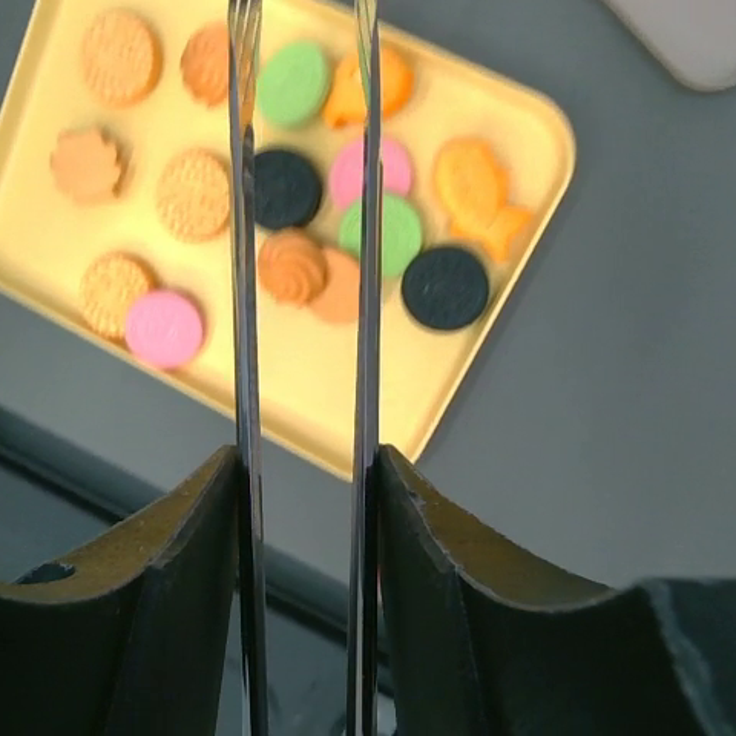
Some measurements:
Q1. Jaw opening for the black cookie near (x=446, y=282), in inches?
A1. 1.7

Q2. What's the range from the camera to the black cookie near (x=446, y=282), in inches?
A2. 12.2

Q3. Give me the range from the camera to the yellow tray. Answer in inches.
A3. 14.5

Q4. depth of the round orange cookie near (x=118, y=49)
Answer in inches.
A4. 13.0

